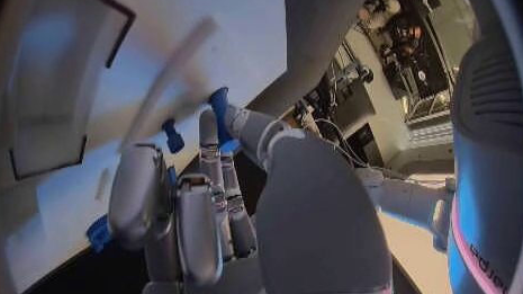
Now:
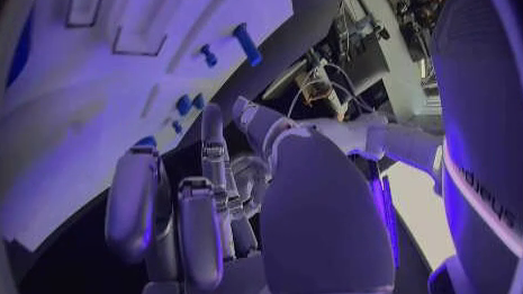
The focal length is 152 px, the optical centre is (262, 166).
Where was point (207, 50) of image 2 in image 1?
[170, 127]
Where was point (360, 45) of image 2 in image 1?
[347, 90]
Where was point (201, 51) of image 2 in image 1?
[162, 128]
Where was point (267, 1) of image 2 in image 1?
[256, 56]
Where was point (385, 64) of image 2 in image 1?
[371, 107]
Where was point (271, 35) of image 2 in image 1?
[260, 94]
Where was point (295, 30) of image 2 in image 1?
[287, 86]
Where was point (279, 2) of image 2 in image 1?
[272, 57]
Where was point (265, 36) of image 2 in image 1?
[253, 96]
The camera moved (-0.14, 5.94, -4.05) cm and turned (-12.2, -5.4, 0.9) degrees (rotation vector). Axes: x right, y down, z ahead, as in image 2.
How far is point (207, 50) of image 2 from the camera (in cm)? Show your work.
Match in image 1: (170, 127)
Lens distortion: too large to triangulate
Depth ≈ 14.9 cm
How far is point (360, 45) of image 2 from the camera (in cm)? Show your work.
Match in image 1: (347, 90)
Lens distortion: too large to triangulate
Depth ≈ 102.4 cm
